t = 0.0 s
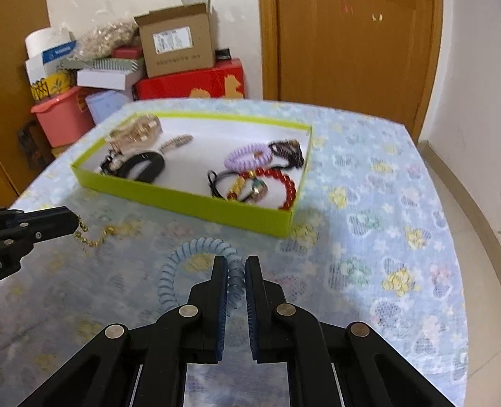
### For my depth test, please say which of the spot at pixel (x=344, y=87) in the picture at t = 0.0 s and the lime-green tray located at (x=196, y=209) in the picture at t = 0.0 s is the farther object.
the spot at pixel (x=344, y=87) in the picture at t = 0.0 s

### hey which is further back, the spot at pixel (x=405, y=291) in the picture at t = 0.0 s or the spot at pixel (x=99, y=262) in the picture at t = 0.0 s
the spot at pixel (x=99, y=262) in the picture at t = 0.0 s

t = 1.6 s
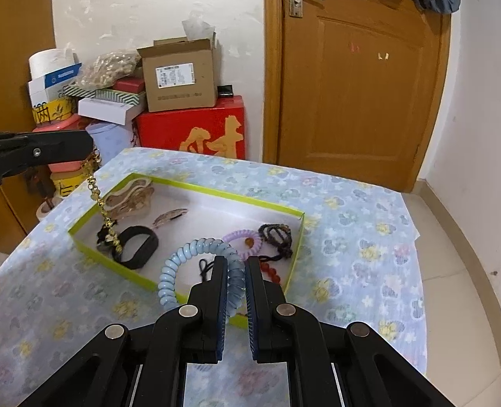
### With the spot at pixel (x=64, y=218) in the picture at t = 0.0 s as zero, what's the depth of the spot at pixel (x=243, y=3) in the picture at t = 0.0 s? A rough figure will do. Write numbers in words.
five hundred forty-three millimetres

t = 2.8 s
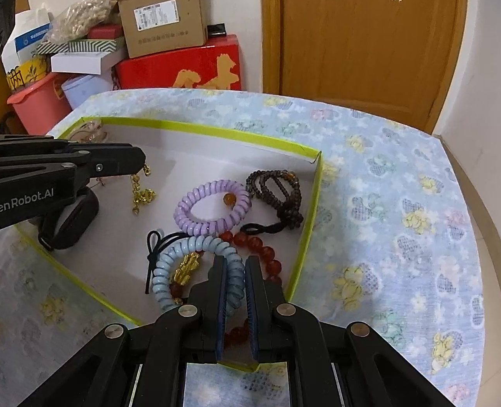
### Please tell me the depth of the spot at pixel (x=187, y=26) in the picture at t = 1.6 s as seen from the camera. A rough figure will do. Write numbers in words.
five hundred eighty-five millimetres

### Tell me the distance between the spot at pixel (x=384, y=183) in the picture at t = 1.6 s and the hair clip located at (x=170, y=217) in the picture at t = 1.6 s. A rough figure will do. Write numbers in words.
one thousand two hundred eighteen millimetres

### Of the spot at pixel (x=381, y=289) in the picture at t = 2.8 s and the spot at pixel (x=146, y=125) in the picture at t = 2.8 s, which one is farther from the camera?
the spot at pixel (x=146, y=125) in the picture at t = 2.8 s

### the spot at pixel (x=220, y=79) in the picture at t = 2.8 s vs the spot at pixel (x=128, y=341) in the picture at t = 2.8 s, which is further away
the spot at pixel (x=220, y=79) in the picture at t = 2.8 s

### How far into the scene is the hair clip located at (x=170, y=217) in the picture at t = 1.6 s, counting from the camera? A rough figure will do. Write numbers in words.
three hundred sixteen millimetres

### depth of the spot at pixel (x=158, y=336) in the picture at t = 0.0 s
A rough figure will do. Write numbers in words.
sixty-one millimetres

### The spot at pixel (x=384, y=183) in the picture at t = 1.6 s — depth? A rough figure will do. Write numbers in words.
one thousand one hundred seventy-six millimetres

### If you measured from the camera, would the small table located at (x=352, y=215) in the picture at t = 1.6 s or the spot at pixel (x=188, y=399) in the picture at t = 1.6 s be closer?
the spot at pixel (x=188, y=399) in the picture at t = 1.6 s

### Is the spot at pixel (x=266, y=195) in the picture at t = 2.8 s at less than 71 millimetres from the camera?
no

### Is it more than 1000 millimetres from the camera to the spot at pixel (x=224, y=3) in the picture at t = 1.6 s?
no

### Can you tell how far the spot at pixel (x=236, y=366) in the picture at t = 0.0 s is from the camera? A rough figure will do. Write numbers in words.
one hundred twenty-seven millimetres

